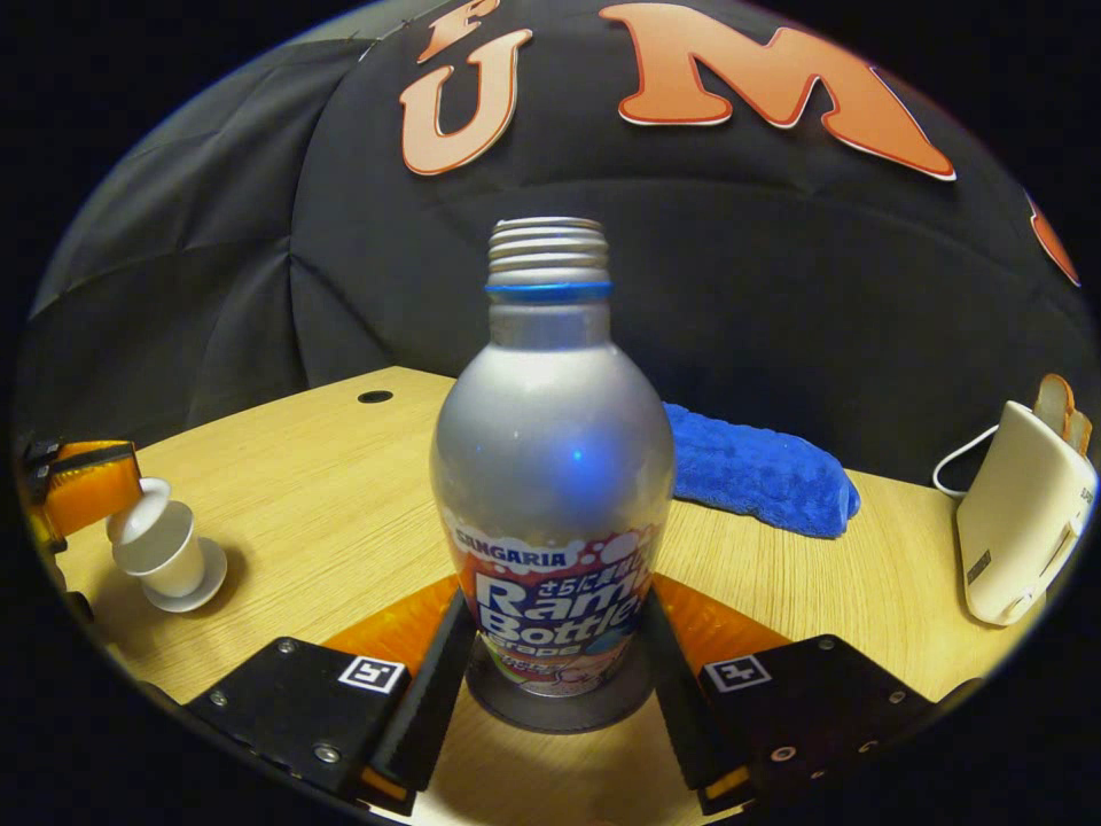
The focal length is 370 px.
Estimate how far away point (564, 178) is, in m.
0.291
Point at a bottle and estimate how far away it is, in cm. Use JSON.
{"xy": [552, 437], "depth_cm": 6.8}
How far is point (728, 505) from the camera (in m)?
0.247
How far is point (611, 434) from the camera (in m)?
0.071
